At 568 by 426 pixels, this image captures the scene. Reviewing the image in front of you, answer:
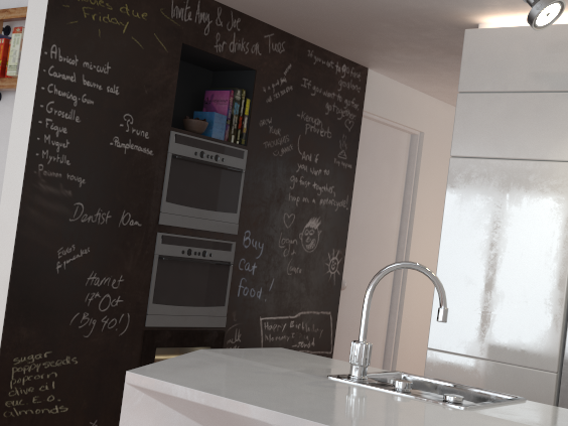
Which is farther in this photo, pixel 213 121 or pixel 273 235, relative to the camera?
pixel 273 235

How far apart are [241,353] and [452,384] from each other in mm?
744

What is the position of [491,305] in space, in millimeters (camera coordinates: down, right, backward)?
(419, 941, -4030)

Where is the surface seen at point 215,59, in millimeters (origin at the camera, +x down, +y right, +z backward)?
(-811, -365, -4733)

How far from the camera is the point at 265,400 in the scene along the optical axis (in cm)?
244

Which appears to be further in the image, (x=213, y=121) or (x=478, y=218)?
(x=213, y=121)

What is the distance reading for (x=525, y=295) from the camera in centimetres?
394

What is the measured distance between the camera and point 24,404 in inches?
151

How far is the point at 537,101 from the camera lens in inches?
158

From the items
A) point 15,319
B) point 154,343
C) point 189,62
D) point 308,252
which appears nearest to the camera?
point 15,319

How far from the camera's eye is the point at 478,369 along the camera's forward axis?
4.04 metres

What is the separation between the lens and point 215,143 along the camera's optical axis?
15.2 feet

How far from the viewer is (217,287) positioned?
4740 mm

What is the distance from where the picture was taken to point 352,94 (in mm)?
5614

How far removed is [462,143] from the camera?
4209mm

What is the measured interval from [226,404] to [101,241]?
1.85m

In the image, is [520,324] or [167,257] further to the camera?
[167,257]

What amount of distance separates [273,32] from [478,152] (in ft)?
4.75

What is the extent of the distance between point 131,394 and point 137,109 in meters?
1.88

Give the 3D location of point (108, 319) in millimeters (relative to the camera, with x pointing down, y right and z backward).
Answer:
(498, -819, -4172)

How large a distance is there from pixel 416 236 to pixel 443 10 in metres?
2.45

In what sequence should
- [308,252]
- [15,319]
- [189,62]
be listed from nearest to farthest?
[15,319] < [189,62] < [308,252]

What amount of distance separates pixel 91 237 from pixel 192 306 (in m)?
0.78
